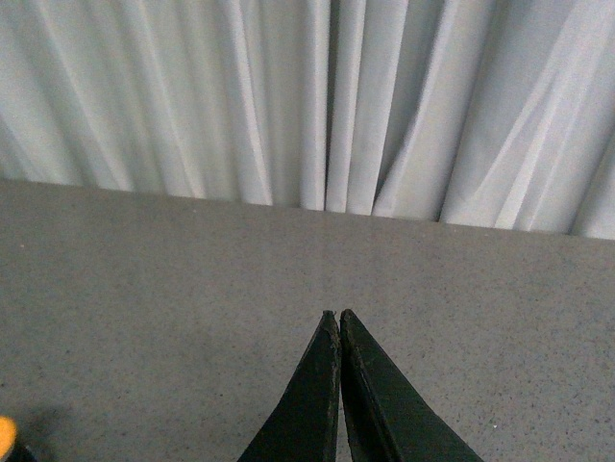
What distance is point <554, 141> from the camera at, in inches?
18.6
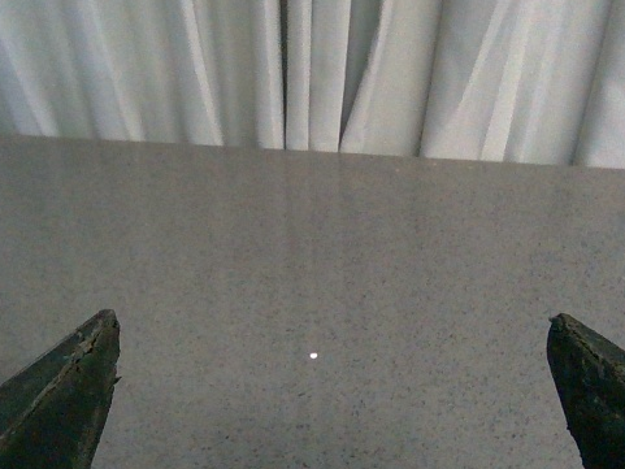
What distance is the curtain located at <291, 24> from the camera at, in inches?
22.8
